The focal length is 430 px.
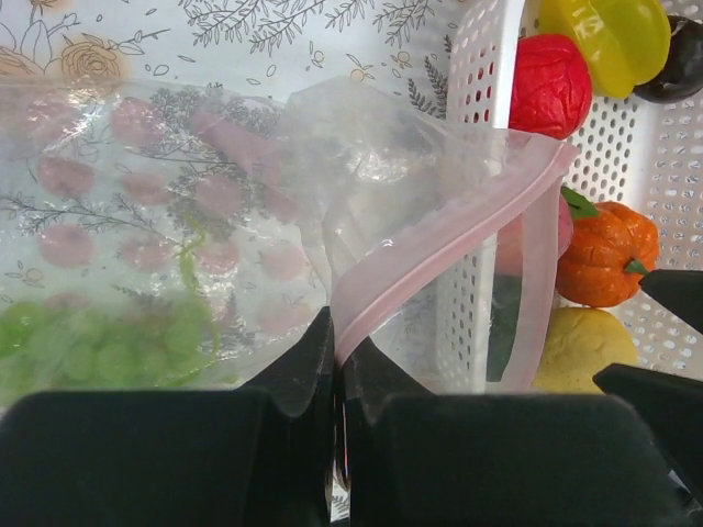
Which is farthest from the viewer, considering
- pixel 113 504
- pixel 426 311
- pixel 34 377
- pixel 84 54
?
pixel 426 311

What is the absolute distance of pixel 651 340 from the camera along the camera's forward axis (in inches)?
14.73

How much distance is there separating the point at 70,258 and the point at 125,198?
0.150 ft

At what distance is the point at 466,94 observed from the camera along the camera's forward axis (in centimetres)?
24.8

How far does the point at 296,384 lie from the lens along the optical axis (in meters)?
0.081

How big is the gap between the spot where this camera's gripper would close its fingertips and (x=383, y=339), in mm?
183

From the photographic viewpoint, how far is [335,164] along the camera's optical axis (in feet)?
0.897

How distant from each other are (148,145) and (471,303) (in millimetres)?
203

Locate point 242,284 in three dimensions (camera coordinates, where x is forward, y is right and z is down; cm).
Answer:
(27.6, -6.4, 1.1)

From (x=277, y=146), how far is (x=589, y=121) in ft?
0.797

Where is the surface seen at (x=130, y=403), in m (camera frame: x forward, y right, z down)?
(0.033, -0.016, 0.010)

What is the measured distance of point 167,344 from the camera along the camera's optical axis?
26.8 centimetres

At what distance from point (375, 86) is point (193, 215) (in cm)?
13.8

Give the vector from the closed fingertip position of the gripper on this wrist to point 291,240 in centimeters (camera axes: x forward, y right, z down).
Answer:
(13.1, -3.2, -3.5)

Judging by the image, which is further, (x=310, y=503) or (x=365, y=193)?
(x=365, y=193)

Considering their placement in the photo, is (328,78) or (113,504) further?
(328,78)

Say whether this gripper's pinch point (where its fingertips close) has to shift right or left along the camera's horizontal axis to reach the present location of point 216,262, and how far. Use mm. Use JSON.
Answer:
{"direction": "left", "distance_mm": 77}

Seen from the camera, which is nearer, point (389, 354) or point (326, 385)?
point (326, 385)

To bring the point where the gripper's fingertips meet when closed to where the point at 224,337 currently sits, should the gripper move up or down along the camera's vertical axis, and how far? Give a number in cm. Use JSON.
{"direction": "down", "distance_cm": 2.8}

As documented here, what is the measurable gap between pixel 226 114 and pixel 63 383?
0.600 feet

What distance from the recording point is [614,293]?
0.315 meters

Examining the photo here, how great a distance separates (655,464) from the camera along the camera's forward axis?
0.030m

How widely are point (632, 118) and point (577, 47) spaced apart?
0.121 metres

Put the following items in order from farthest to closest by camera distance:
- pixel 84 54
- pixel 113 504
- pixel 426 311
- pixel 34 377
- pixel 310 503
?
pixel 426 311 → pixel 34 377 → pixel 84 54 → pixel 310 503 → pixel 113 504

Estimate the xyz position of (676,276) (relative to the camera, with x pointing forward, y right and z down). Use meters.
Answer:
(0.217, 0.170, 0.004)

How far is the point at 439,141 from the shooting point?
26.8 cm

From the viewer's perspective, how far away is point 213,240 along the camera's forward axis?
262 mm
